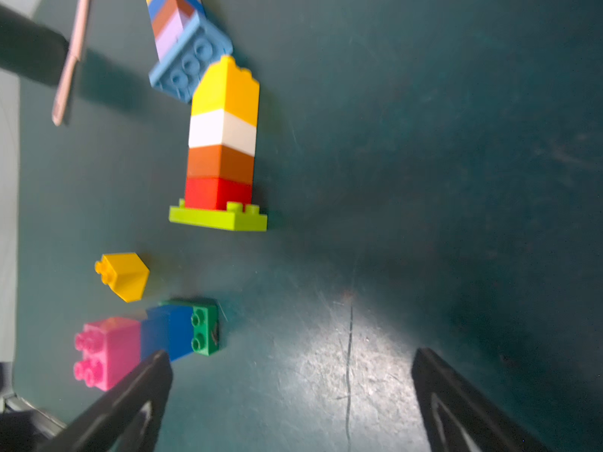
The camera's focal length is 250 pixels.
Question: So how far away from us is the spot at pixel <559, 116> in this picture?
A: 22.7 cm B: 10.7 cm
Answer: B: 10.7 cm

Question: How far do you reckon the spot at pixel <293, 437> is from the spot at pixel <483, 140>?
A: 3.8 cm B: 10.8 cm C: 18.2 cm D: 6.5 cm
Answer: C: 18.2 cm

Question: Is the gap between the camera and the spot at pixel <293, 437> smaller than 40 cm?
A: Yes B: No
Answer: A: Yes

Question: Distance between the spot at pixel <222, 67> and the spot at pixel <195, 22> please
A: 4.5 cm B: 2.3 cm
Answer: A: 4.5 cm

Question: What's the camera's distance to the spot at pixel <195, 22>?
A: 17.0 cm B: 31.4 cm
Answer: A: 17.0 cm

